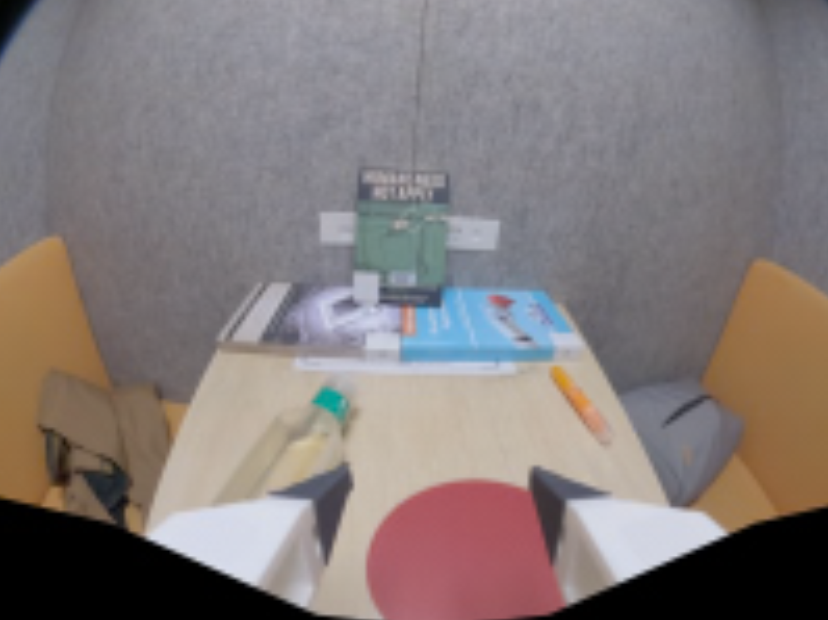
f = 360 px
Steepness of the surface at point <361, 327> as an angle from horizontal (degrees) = 1
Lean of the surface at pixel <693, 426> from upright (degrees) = 78
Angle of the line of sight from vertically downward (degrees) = 62
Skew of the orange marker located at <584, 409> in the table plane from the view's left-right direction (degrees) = 77
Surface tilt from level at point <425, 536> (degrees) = 1
